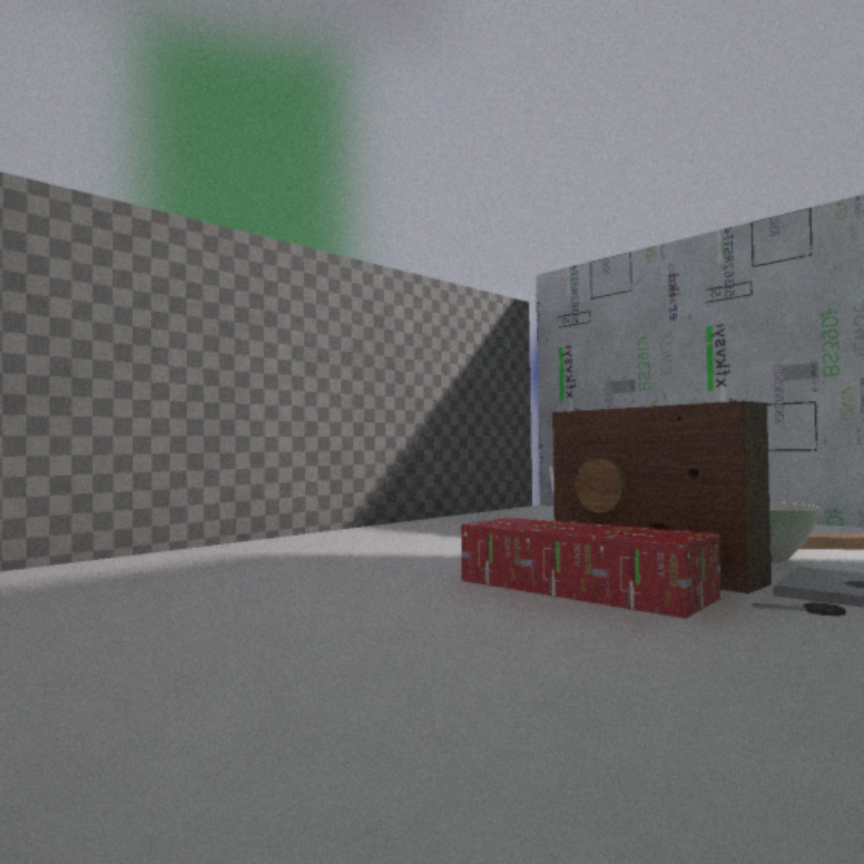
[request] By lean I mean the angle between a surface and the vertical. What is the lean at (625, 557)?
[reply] 0°
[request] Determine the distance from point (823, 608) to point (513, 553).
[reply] 22.5 cm
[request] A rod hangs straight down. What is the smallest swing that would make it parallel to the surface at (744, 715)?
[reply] 90°
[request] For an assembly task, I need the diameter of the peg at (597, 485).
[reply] 5.1 cm
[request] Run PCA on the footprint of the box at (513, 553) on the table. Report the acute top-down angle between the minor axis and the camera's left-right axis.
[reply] 48°
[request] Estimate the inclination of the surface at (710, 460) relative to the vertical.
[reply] 0°
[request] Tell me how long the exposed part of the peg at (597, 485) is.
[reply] 0.7 cm
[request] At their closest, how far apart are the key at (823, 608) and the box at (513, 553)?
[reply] 2.4 cm
